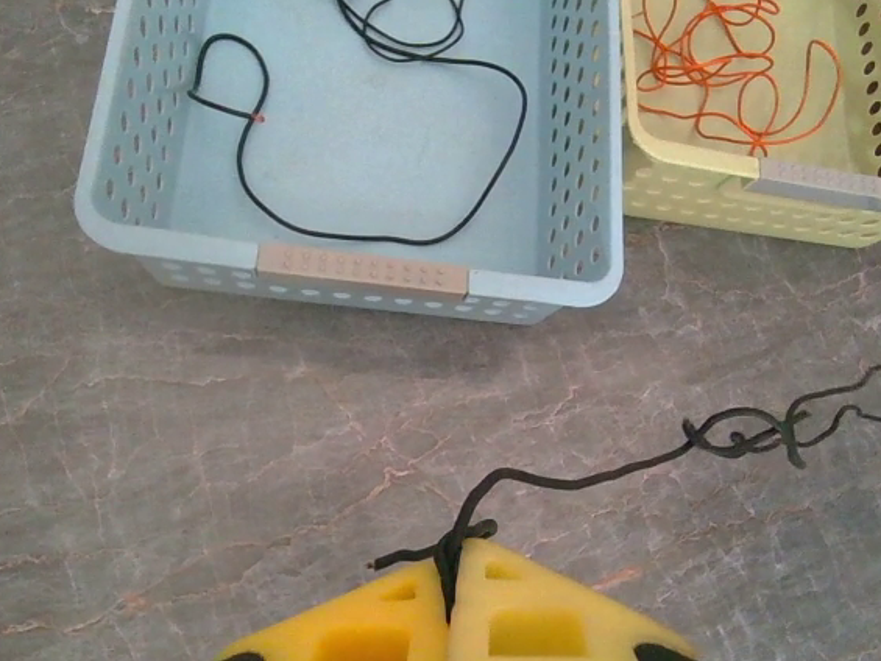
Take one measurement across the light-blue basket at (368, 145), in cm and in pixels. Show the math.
Actual size ≈ 21.1 cm
Edge pixels: (86, 149), (621, 149)
Apparent size = 621 - 86 = 535 px
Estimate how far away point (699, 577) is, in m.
0.314
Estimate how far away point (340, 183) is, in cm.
32.3
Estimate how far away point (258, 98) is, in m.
0.325
